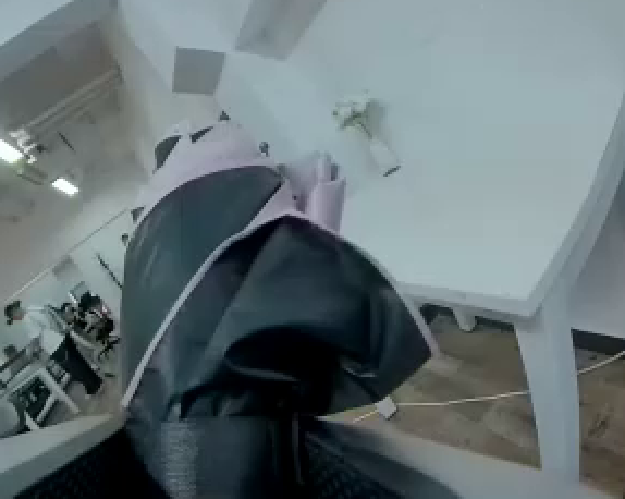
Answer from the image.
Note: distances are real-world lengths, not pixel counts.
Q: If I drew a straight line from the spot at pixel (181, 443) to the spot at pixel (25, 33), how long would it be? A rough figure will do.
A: 69 in
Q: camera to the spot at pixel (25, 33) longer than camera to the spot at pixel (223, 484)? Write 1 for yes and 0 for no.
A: 1
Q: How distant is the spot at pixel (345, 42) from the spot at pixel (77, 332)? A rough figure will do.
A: 188 in
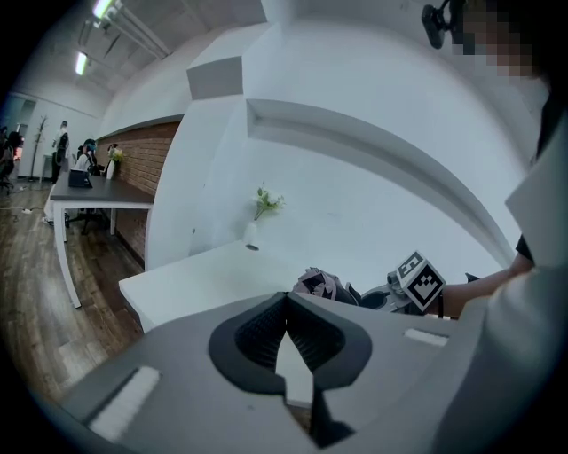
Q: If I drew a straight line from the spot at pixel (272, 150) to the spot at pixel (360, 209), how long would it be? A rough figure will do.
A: 22 in
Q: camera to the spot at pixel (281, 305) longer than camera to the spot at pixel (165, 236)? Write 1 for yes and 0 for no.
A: 0
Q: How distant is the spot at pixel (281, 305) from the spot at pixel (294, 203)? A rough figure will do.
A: 24 in
